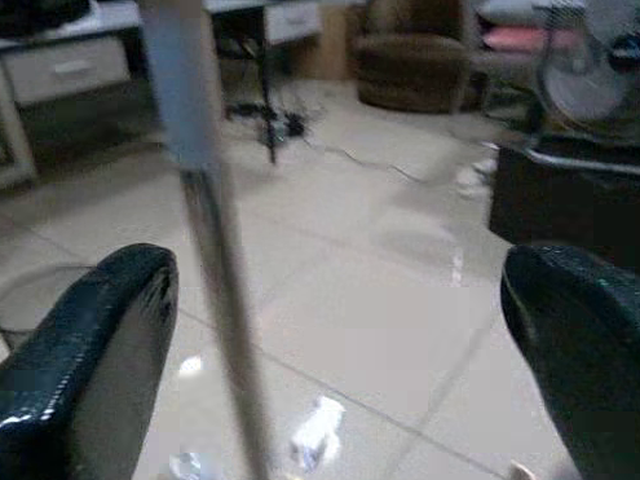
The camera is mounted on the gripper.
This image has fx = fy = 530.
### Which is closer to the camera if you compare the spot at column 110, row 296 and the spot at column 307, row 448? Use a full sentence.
Comparing the spot at column 110, row 296 and the spot at column 307, row 448, the smaller distance from the camera belongs to the spot at column 110, row 296.

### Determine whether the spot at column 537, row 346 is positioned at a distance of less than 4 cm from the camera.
no

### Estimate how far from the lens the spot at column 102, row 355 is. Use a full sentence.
The z-distance from the camera to the spot at column 102, row 355 is 6.5 cm.

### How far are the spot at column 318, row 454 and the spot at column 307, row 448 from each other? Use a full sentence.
Measured in 3D, the distance from the spot at column 318, row 454 to the spot at column 307, row 448 is 2.9 cm.

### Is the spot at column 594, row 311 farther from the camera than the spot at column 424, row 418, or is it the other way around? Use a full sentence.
Between the spot at column 594, row 311 and the spot at column 424, row 418, the greater distance from the camera belongs to the spot at column 424, row 418.

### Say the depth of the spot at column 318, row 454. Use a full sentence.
From where the picture was taken, the spot at column 318, row 454 is about 102.6 cm away.

